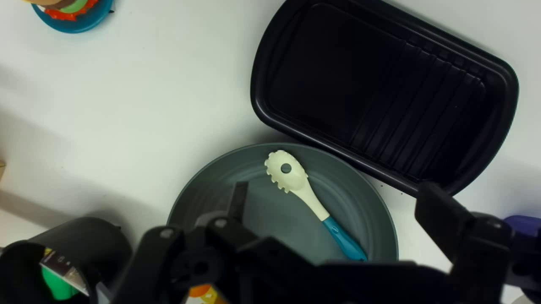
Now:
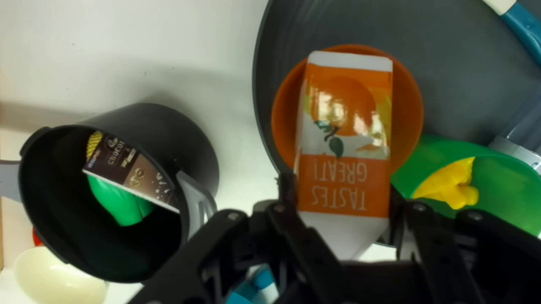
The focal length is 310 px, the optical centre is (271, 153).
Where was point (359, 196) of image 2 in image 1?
out of view
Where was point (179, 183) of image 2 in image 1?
[96, 291]
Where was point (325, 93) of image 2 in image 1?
hidden
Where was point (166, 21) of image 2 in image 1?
[126, 169]
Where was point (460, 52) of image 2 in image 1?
[301, 232]
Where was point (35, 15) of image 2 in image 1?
[42, 145]
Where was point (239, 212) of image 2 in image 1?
on the gripper
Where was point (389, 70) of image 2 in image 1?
hidden
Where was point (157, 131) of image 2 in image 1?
[95, 250]
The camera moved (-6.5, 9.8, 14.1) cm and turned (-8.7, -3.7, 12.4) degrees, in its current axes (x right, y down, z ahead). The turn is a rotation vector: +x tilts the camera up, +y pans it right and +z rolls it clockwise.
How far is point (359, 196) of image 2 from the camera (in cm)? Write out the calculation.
Match in image 1: out of view, so can't triangulate
Depth ≈ 13.6 cm
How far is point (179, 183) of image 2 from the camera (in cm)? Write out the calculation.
Match in image 1: (96, 291)
Lens distortion: small
Without the rotation = (96, 291) rotated by (8.7, 3.7, -12.4) degrees = (156, 264)
Disparity in y = 264 − 183 = 81 px
Pixels from centre = 264 − 153 = 111 px
Depth = (focal length × move down − pixels from centre × move ahead) ÷ disparity = (310 × 9.8 − 111 × 14.1) ÷ 81 = (3038 − 1565.1) ÷ 81 = 1472.9 ÷ 81 = 18.2 cm
